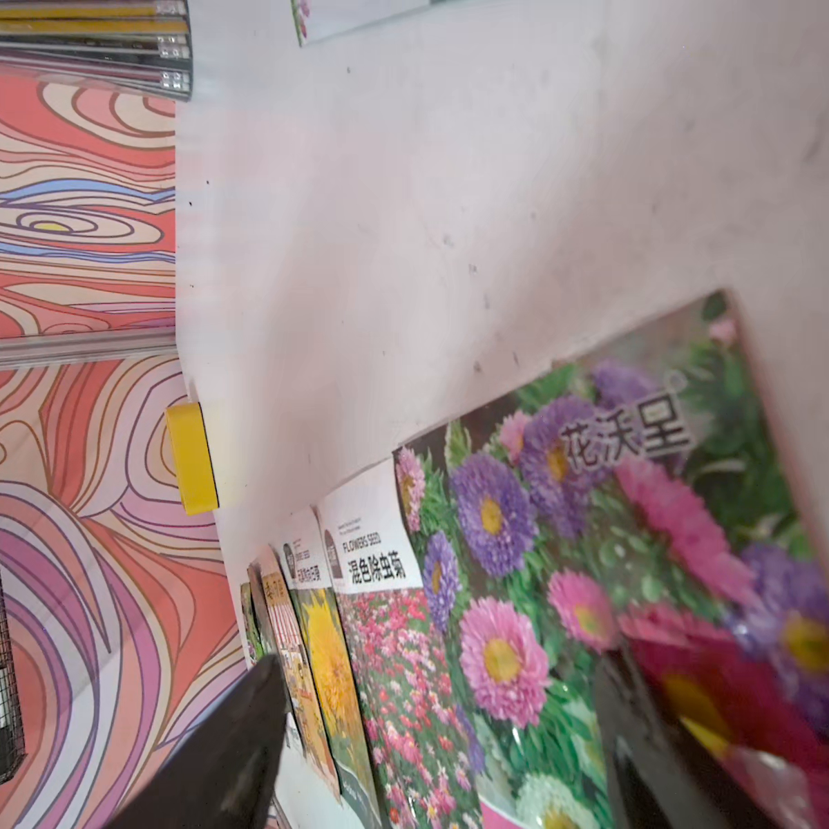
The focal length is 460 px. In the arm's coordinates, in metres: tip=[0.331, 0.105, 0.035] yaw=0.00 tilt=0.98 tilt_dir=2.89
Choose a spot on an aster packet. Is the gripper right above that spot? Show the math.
Aster packet: at (595, 546)
Spot straight below the gripper: (549, 623)
Error right in the picture ~ 0.011 m
Error up in the picture ~ 0.024 m
Picture right, in the arm's axes = (cos(yaw), sin(yaw)) = (cos(0.00), sin(0.00)) = (1.000, 0.000)
Picture up, in the arm's axes = (-sin(yaw), cos(yaw)) = (0.000, 1.000)
Move = error right * picture right + error up * picture up = 0.011 * (1.000, 0.000) + 0.024 * (0.000, 1.000) = (0.011, 0.024) m
Goal = tip + move = (0.331, 0.105) + (0.011, 0.024) = (0.342, 0.129) m
Length of the move = sqrt(0.011**2 + 0.024**2) = 0.026 m
Lined up (within 0.02 m)? 0.026 >= 0.02, so no
